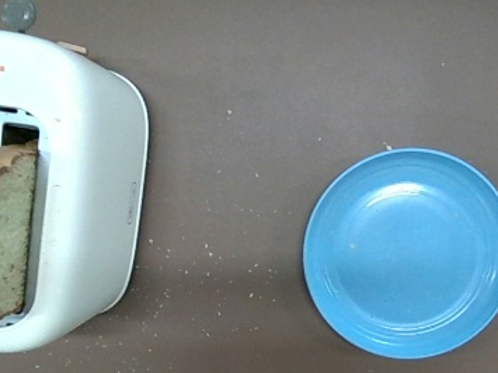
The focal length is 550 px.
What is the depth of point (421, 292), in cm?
52.7
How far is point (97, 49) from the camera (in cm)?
51.1
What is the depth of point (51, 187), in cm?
36.1
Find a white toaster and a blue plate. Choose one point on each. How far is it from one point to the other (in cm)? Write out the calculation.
White toaster: at (93, 174), depth ~ 38.2 cm
Blue plate: at (408, 253), depth ~ 52.4 cm
Difference across the image ~ 26.1 cm
Depth difference = 52.4 - 38.2 = 14.2 cm
Total distance = sqrt(difference across the image**2 + depth difference**2) = sqrt(26.1**2 + 14.2**2) = 29.7 cm
